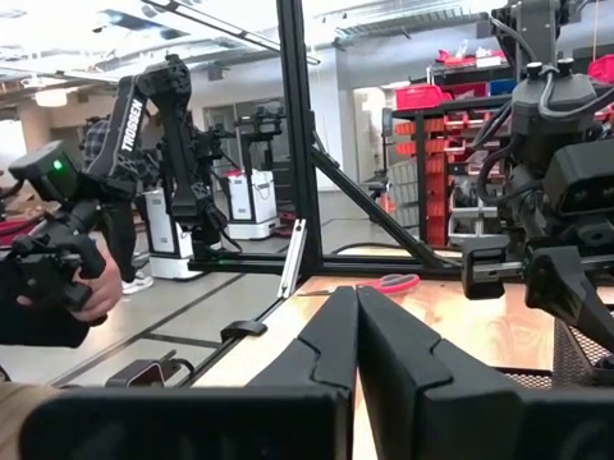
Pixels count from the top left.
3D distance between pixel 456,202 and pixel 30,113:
4.81 m
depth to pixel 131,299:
3.32 m
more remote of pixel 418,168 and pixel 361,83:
pixel 361,83
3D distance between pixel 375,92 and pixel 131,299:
3.44 m
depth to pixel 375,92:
4.80 m
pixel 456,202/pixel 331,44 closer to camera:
pixel 456,202
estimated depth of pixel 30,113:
4.71 m
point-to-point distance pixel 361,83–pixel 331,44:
0.57 m
